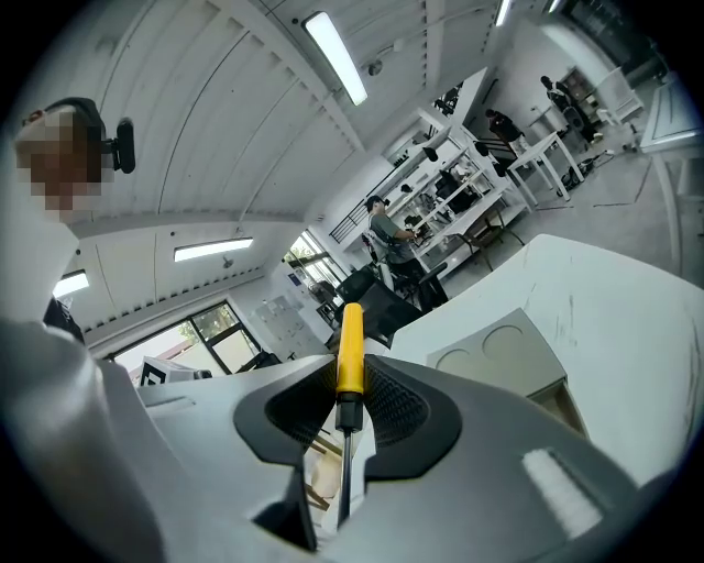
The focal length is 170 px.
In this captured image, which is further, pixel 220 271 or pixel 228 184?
pixel 220 271

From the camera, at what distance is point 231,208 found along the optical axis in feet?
6.455

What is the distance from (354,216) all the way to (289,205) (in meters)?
2.618

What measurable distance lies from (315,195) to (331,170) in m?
0.634

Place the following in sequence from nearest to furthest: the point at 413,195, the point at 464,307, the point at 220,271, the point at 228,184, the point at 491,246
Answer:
1. the point at 464,307
2. the point at 228,184
3. the point at 491,246
4. the point at 413,195
5. the point at 220,271

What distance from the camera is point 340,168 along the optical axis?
3048mm

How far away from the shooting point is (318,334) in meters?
3.941

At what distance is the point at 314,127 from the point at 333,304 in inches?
170.21

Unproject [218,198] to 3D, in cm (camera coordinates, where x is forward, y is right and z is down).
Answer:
(166.1, -170.3, -97.5)

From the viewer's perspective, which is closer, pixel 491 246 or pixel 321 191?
pixel 491 246

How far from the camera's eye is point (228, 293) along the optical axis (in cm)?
320.3

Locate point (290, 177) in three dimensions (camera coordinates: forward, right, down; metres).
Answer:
(2.377, -0.993, -1.582)

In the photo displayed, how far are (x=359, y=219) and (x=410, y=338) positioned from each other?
5.043 m

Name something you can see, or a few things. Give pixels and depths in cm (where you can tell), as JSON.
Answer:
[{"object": "box", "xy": [518, 352]}, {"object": "screwdriver", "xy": [352, 350], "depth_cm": 11.5}]

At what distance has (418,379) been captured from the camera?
0.064m

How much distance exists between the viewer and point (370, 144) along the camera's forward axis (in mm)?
2712

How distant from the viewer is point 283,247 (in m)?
3.891

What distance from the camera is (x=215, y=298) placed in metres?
2.916
